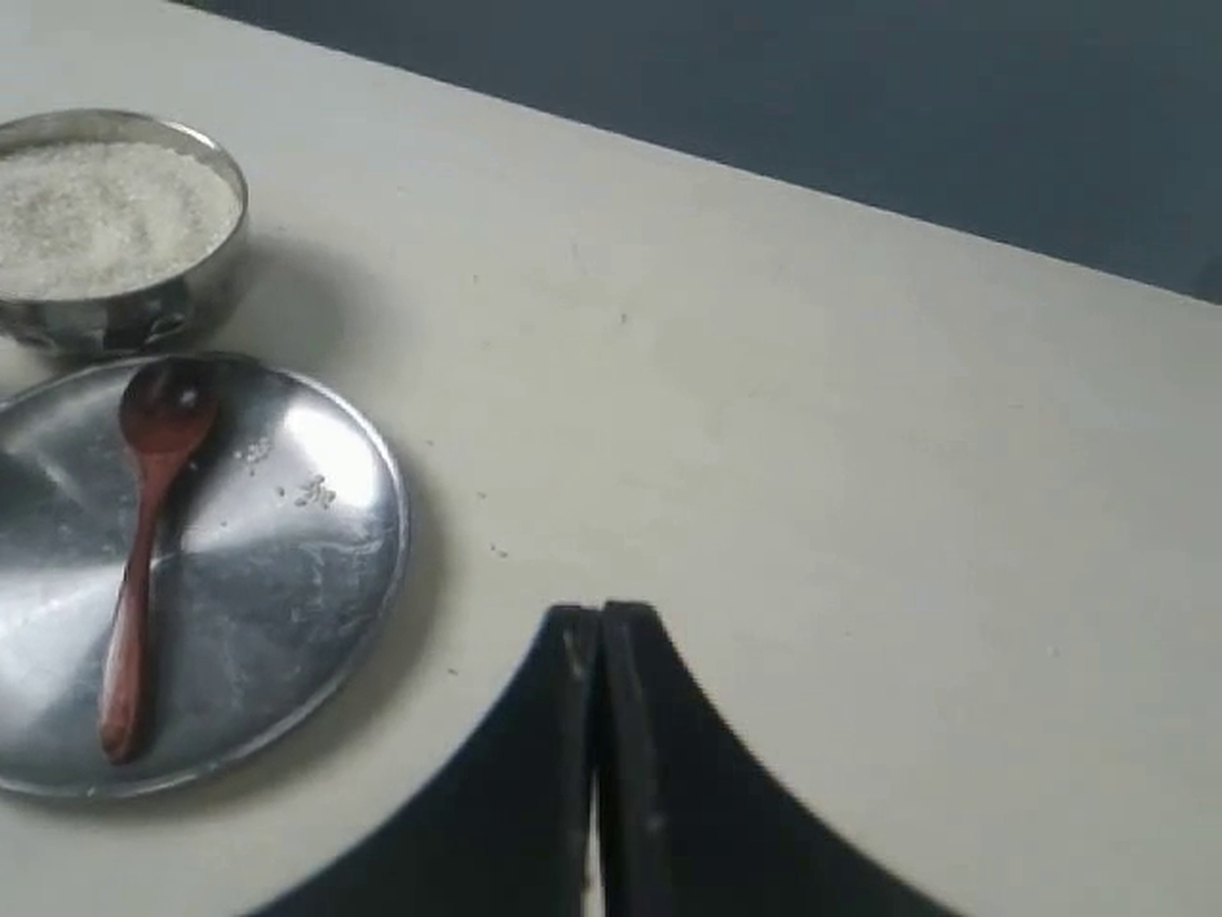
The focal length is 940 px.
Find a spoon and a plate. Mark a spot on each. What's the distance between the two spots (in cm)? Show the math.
Spoon: pixel (167, 409), depth: about 42.3 cm
Plate: pixel (281, 553), depth: about 40.2 cm
Difference in the image plane: about 8.4 cm
Depth difference = 42.3 - 40.2 = 2.1 cm
Total distance = sqrt(difference in the image plane^2 + depth difference^2) = sqrt(8.4^2 + 2.1^2) = 8.7 cm
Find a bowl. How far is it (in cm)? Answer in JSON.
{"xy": [188, 304], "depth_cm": 42.9}
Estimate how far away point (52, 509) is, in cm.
40.1
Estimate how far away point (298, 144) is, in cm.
59.1
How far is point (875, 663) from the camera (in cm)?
41.9
